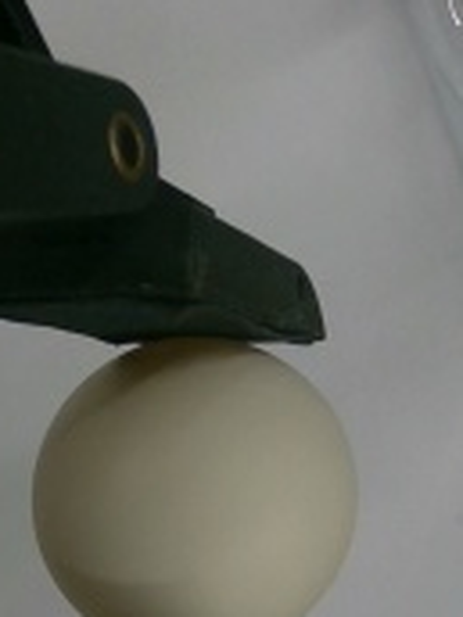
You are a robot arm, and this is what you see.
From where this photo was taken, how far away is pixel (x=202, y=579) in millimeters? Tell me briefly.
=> The distance from the camera to pixel (x=202, y=579) is 77 mm.
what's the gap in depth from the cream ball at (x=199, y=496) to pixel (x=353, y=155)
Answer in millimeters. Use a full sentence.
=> The camera's distance to pixel (x=353, y=155) is greater than its distance to the cream ball at (x=199, y=496) by 155 mm.
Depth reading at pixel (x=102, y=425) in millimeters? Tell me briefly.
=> From the lens, pixel (x=102, y=425) is about 83 mm away.
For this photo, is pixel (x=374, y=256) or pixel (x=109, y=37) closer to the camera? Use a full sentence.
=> For pixel (x=374, y=256) versus pixel (x=109, y=37), closer to the camera is pixel (x=109, y=37).
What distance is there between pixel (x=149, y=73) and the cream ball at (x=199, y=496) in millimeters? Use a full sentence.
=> The 3D distance between pixel (x=149, y=73) and the cream ball at (x=199, y=496) comes to 152 mm.
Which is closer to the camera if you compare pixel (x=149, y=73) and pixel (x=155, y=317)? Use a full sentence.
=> In the depth comparison of pixel (x=149, y=73) and pixel (x=155, y=317), the closer one is pixel (x=155, y=317).
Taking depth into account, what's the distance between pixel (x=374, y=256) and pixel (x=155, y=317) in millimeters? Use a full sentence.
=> The real-world distance between pixel (x=374, y=256) and pixel (x=155, y=317) is approximately 165 mm.
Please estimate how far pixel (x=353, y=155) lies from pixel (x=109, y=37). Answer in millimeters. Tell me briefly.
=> Pixel (x=353, y=155) and pixel (x=109, y=37) are 74 mm apart.
